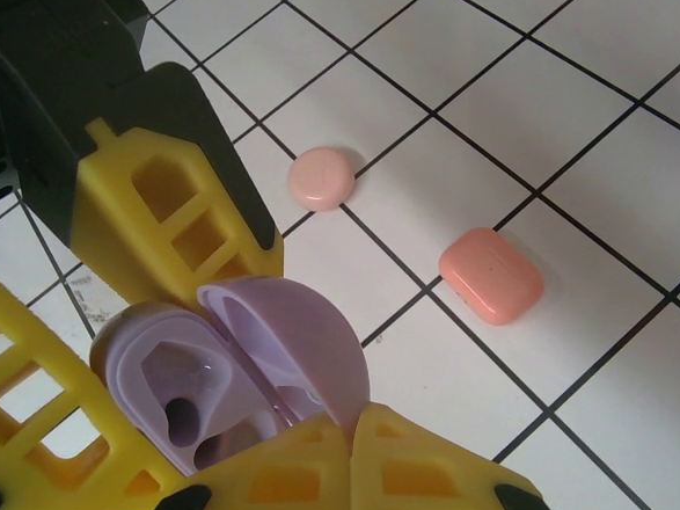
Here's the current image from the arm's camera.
Q: Give me the range from the camera to point (393,228). (Unit: centimeters) Return JSON.
A: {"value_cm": 31.8}
Q: Using depth, how far is point (196,269) from point (393,228)? (Unit: centimeters) Return JSON.
A: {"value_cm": 24.1}
Q: the depth at point (196,269)? (Unit: centimeters) Return JSON.
A: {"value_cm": 8.6}
Q: Tell me: point (622,19) or point (571,304), which is nearer the camera? Return JSON.
A: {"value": "point (571,304)"}
Q: So how far away from us is point (577,431) in this picture? (Unit: centimeters) Return JSON.
A: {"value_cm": 24.7}
